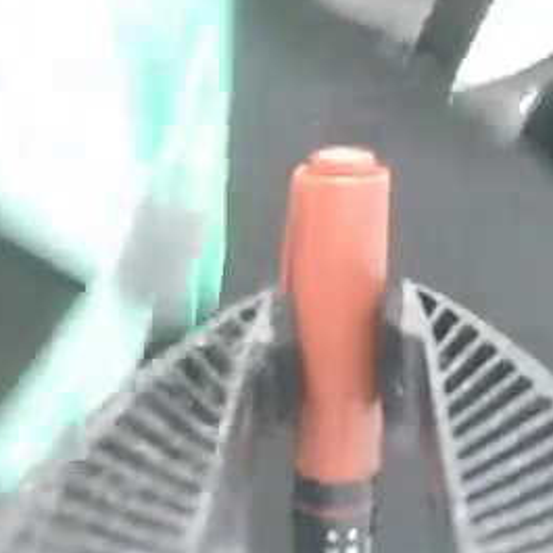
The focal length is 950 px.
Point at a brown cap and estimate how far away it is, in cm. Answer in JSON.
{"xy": [332, 261], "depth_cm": 12.9}
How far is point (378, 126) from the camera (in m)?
0.462
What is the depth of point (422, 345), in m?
0.117
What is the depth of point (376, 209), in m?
0.133
